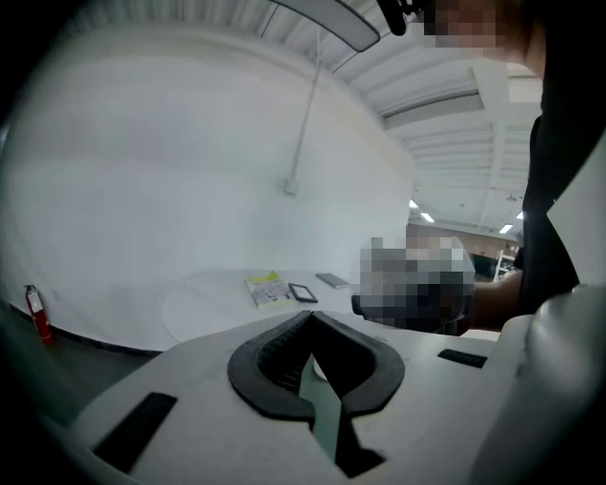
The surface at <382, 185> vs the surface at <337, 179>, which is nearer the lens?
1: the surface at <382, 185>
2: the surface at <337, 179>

2

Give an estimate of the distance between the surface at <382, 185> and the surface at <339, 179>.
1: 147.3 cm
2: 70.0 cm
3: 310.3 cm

2

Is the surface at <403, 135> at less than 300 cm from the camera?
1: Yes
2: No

1

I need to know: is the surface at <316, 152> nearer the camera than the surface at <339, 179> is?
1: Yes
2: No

1

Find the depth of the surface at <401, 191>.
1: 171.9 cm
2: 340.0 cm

1

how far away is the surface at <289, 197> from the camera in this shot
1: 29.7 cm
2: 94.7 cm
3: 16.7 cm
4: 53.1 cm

2

